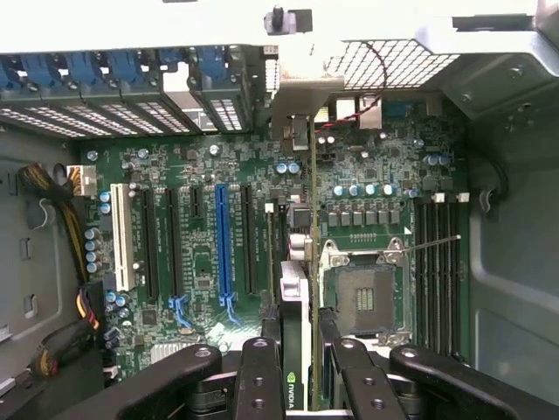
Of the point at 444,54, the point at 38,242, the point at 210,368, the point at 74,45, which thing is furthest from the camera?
the point at 38,242

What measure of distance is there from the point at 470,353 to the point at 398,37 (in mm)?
271

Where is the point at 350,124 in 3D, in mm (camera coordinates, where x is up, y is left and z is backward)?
(70, -57, -270)

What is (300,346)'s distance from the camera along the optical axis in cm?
13.2

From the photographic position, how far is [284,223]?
0.924ft

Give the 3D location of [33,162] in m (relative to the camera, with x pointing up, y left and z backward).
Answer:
(0.036, 0.170, -0.236)

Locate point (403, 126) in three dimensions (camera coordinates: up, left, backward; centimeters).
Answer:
(7.3, -10.4, -28.5)

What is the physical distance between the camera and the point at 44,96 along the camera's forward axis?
173 mm

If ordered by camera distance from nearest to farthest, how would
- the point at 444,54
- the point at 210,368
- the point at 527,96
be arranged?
the point at 210,368 → the point at 444,54 → the point at 527,96

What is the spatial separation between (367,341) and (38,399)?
0.231 m

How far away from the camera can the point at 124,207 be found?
0.894 feet

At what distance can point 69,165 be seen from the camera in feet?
0.906

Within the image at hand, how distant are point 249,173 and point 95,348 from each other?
181 mm

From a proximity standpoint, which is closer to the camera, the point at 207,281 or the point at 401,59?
the point at 401,59

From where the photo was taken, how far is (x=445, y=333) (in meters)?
0.291

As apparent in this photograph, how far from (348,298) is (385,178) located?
4.15 inches

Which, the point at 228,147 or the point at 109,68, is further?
the point at 228,147

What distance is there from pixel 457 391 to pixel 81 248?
0.280 m

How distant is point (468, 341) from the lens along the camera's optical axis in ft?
0.957

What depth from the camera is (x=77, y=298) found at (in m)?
0.258

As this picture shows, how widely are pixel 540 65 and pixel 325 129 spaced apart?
0.148m

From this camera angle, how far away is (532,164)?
22.0 centimetres

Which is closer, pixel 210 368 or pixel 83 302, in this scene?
pixel 210 368
